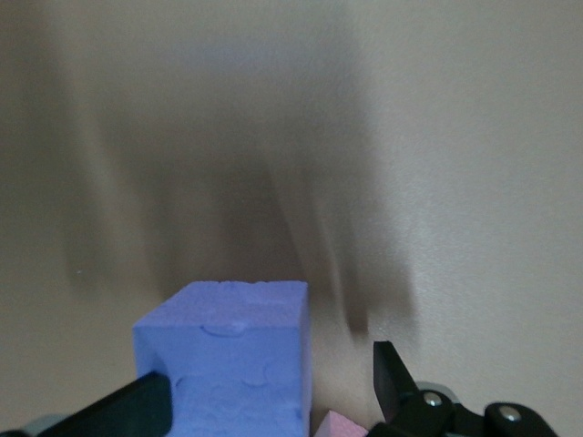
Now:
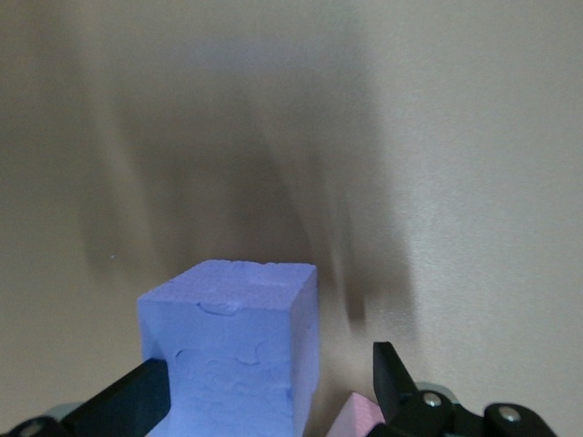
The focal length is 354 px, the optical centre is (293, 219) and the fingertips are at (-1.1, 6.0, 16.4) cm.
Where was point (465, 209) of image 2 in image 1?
[462, 214]
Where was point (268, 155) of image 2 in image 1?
[259, 162]
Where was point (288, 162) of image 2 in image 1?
[279, 170]
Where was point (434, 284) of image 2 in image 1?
[434, 291]
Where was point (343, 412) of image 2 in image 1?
[320, 432]
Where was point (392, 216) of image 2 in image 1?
[387, 223]
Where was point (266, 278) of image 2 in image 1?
[262, 296]
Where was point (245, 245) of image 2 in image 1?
[233, 262]
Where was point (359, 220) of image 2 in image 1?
[353, 230]
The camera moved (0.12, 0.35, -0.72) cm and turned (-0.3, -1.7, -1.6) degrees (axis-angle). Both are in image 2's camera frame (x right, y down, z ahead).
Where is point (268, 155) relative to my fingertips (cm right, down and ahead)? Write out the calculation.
Same point in image 1: (259, 162)
Lens distortion: small
Without the rotation = (259, 162) rotated by (0.3, 1.7, 1.6) degrees = (271, 159)
Disparity in y = 159 - 155 = 4 px, too small to triangulate
Estimated depth: about 17.0 cm
Right of the camera = (x - centre x) * depth / focal length = (268 - 293) * 17.0 / 354 = -1.2 cm
Down from the camera = (y - centre y) * depth / focal length = (155 - 219) * 17.0 / 354 = -3.1 cm
From the fingertips = (right, down, depth) - fingertips = (-1.2, -3.1, 17.0) - (-1.1, 6.0, 16.4) = (-0.1, -9.1, 0.6) cm
Between the fingers? no
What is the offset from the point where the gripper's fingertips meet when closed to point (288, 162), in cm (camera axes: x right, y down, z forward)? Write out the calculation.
Same point in image 1: (279, 170)
Lens distortion: small
Without the rotation = (279, 170) rotated by (0.3, 1.7, 1.6) degrees = (291, 168)
Disparity in y = 168 - 162 = 6 px, too small to triangulate
Estimated depth: about 16.9 cm
Right of the camera = (x - centre x) * depth / focal length = (288 - 293) * 16.9 / 354 = -0.2 cm
Down from the camera = (y - centre y) * depth / focal length = (162 - 219) * 16.9 / 354 = -2.7 cm
From the fingertips = (right, down, depth) - fingertips = (-0.2, -2.7, 16.9) - (-1.1, 6.0, 16.4) = (0.9, -8.7, 0.5) cm
Between the fingers? no
